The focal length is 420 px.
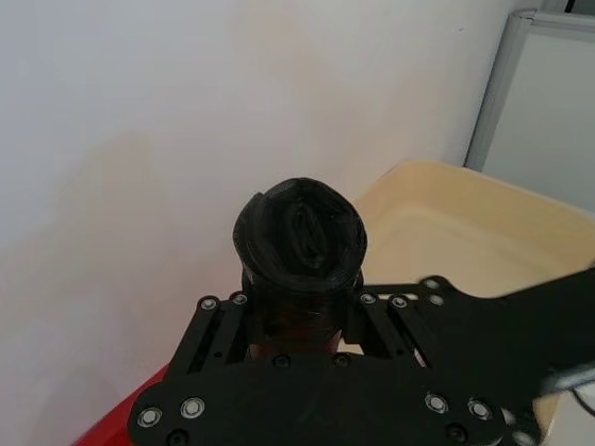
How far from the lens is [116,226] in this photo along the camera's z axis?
0.24 meters

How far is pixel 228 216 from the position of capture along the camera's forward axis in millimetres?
324

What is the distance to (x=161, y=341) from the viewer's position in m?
0.31

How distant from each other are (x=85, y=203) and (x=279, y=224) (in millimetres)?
126

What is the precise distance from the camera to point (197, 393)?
0.11 metres

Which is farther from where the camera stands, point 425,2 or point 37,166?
point 425,2

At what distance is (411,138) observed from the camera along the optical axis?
0.58 m

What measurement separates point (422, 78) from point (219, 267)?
363mm

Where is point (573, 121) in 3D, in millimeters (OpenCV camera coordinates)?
(495, -181, 749)

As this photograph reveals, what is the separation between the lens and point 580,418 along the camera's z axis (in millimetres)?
434

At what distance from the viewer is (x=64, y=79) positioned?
0.19 metres

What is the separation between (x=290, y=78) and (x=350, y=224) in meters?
0.20

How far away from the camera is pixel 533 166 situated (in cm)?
81.6

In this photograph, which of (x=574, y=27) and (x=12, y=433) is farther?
(x=574, y=27)

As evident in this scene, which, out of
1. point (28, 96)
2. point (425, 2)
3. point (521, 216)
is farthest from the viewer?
point (521, 216)

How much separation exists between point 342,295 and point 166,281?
180 millimetres

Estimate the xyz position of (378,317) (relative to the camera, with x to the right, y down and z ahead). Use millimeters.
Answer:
(29, 35, 154)

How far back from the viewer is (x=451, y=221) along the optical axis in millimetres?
622

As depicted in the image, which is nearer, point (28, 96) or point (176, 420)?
point (176, 420)

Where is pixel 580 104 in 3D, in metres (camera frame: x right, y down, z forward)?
(0.496, -0.207, 0.732)

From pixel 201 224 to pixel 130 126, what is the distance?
0.10 metres

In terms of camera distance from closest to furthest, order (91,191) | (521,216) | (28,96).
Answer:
(28,96), (91,191), (521,216)

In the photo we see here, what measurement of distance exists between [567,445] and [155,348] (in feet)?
1.32
